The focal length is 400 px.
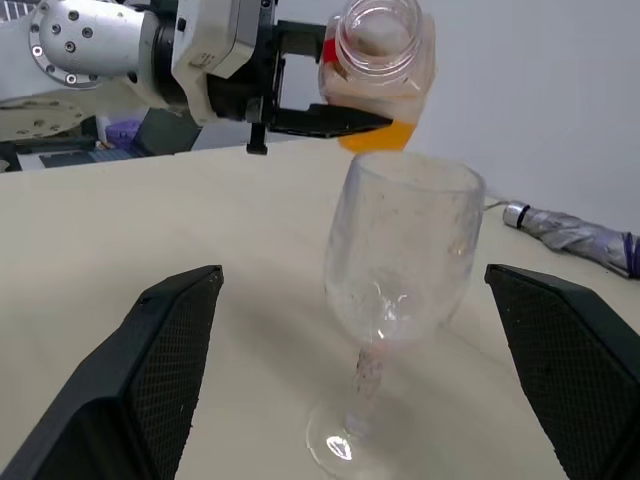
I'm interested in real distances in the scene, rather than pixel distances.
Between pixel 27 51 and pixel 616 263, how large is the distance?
1.970ft

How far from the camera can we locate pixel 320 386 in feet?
0.909

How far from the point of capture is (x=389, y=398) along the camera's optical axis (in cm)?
27.4

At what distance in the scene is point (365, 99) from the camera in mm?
222

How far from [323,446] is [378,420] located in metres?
0.042

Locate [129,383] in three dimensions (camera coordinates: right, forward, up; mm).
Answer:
(-27, 57, -21)

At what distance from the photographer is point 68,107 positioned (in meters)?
0.246

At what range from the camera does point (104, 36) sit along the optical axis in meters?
0.221

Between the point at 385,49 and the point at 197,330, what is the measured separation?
17.8 cm

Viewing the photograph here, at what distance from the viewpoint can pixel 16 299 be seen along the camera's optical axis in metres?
0.324

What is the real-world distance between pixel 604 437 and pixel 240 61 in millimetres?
181

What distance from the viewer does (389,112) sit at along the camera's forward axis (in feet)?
0.749

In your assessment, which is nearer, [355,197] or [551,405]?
[551,405]

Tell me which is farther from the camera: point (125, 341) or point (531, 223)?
point (531, 223)

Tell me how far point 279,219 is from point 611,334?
457mm

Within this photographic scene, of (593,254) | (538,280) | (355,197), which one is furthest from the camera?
(593,254)

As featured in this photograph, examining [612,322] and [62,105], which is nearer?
[612,322]

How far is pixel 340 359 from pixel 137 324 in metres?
0.251

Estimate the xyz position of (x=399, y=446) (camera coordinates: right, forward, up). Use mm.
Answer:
(53, 242, -128)

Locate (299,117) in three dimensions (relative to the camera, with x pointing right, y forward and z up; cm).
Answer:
(-0.8, 23.2, 7.1)

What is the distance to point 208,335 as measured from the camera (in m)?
0.092

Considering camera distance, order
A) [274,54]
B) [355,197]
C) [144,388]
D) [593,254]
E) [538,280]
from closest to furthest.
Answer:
[144,388] < [538,280] < [355,197] < [274,54] < [593,254]

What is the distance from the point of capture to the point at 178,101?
243 mm
